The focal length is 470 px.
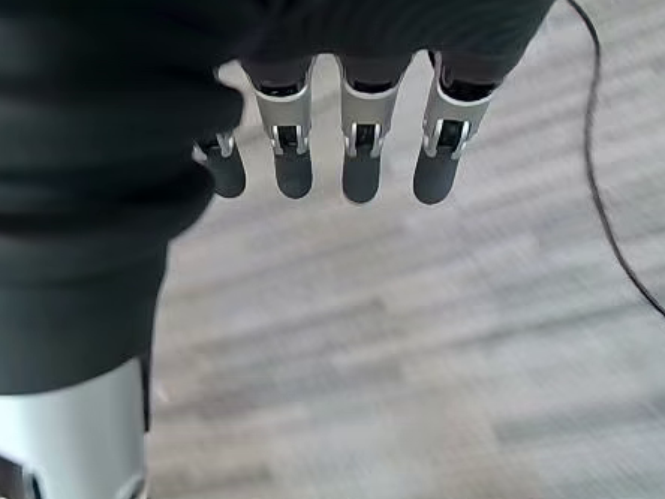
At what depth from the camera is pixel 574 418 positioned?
532 millimetres

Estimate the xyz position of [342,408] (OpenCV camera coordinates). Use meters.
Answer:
(0.013, 0.209, 0.601)

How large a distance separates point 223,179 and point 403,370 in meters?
0.488

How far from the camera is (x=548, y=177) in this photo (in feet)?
2.064

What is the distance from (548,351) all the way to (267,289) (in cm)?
38.5

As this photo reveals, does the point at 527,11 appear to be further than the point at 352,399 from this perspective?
No

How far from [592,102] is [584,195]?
12.9 cm

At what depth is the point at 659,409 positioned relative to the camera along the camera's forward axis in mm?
514

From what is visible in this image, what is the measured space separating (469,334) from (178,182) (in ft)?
1.874

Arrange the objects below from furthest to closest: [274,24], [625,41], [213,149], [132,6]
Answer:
[625,41] > [213,149] > [274,24] > [132,6]

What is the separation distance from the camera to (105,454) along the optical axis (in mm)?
67

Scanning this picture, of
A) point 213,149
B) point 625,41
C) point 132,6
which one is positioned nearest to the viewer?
point 132,6

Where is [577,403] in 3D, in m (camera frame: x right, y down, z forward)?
(0.284, 0.180, 0.536)

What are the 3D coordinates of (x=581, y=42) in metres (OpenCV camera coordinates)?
(0.334, -0.274, 0.678)

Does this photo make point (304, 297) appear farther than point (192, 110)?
Yes

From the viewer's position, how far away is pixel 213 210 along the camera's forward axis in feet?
2.534

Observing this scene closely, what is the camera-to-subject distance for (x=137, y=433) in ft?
0.241

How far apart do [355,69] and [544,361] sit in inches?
20.44

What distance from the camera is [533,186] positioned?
630 millimetres

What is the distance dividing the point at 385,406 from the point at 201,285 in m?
0.342

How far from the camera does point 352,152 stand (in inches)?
7.39

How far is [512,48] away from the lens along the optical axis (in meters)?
0.093

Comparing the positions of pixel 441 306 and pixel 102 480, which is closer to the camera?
pixel 102 480
